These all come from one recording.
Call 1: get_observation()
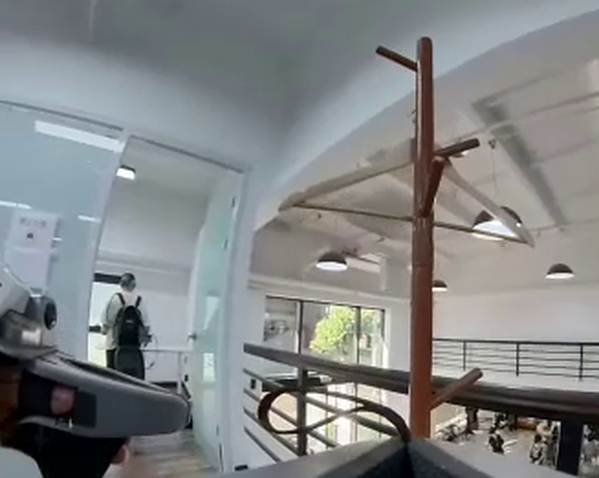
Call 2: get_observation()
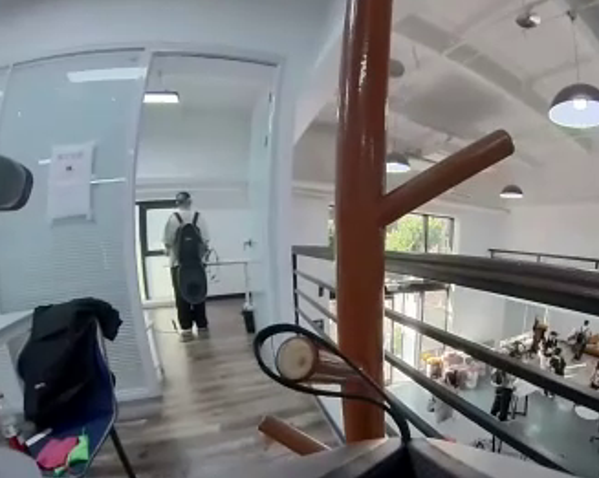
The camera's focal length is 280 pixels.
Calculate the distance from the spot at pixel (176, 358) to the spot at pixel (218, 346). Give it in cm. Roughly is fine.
The spot at pixel (218, 346) lies at a distance from the spot at pixel (176, 358) of about 46 cm.
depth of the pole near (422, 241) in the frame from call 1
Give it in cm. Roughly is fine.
The pole near (422, 241) in the frame from call 1 has a depth from the camera of 38 cm.
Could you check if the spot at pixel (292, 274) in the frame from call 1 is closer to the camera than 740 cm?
yes
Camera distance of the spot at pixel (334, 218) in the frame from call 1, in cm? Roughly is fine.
From where the picture was taken, the spot at pixel (334, 218) in the frame from call 1 is about 572 cm away.
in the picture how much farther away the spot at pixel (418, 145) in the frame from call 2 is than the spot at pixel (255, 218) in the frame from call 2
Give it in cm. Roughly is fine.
The front-to-back separation from the spot at pixel (255, 218) in the frame from call 2 back to the spot at pixel (418, 145) in the frame from call 2 is 264 cm.
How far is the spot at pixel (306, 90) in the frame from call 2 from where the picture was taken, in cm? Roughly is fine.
Seen from the camera, the spot at pixel (306, 90) in the frame from call 2 lies at a depth of 217 cm.
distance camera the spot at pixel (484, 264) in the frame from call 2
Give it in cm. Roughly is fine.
The spot at pixel (484, 264) in the frame from call 2 lies at roughly 47 cm from the camera.
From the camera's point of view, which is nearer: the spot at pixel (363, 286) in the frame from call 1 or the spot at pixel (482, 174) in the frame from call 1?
Comparing the spot at pixel (363, 286) in the frame from call 1 with the spot at pixel (482, 174) in the frame from call 1, the nearer to the camera is the spot at pixel (482, 174) in the frame from call 1.
